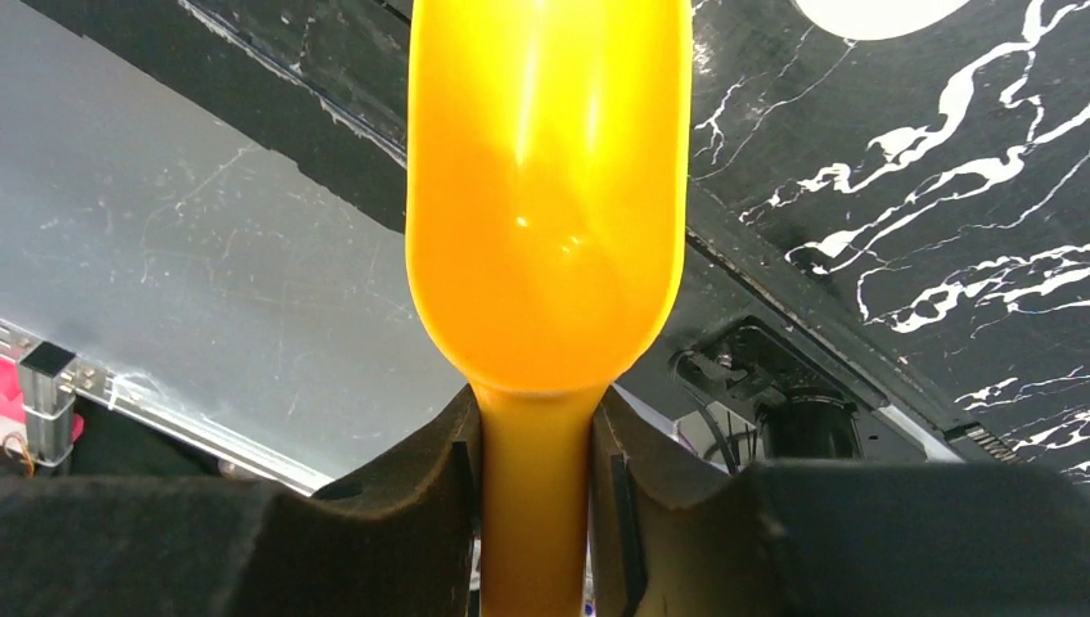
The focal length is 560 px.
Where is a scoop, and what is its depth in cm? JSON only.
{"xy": [550, 80], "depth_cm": 12.8}
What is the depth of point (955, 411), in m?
0.384
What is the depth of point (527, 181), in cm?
13.1
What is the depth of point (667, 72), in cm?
11.5
